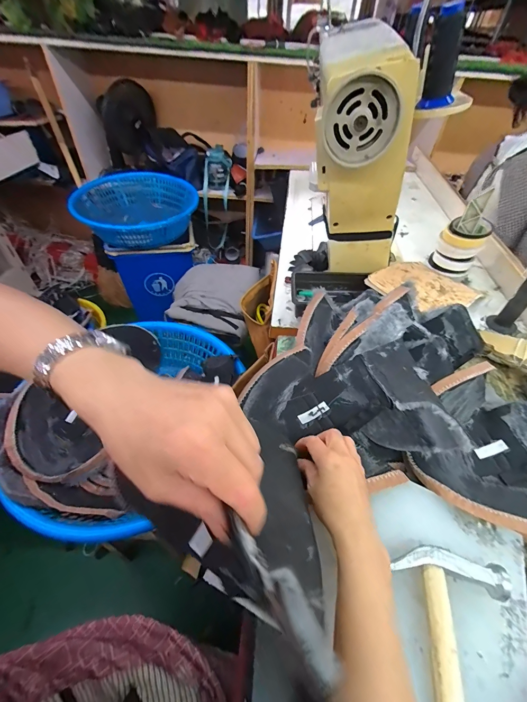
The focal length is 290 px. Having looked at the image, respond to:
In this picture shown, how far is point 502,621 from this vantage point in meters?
0.28

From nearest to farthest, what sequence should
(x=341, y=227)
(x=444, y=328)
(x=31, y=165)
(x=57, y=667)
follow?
(x=57, y=667), (x=444, y=328), (x=341, y=227), (x=31, y=165)

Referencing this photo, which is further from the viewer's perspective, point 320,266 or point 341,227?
point 320,266

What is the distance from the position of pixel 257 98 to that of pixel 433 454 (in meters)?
1.59

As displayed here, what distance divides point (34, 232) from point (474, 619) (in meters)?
2.77

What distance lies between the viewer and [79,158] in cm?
200.7

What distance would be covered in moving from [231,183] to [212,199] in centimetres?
13.0

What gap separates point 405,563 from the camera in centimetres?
29.5

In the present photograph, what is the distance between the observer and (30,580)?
35.86 inches

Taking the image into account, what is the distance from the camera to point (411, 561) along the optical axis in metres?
0.30

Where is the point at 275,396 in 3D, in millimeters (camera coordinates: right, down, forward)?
(18, 66, 432)

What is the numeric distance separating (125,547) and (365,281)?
1112 millimetres

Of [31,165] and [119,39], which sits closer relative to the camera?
[119,39]

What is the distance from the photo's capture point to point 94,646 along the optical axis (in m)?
0.36

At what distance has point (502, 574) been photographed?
0.942 ft

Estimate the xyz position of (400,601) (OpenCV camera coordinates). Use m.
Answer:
(0.135, 0.248, 0.291)

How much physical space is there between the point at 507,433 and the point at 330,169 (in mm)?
505

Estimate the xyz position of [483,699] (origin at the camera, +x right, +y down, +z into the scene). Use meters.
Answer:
(0.188, 0.297, 0.250)

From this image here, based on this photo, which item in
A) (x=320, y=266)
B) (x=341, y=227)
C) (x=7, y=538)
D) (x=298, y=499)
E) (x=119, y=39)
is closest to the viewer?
(x=298, y=499)

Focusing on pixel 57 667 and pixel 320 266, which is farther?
pixel 320 266

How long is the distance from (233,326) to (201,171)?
3.234ft

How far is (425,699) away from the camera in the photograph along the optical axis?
0.25 m

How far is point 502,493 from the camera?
1.254 ft
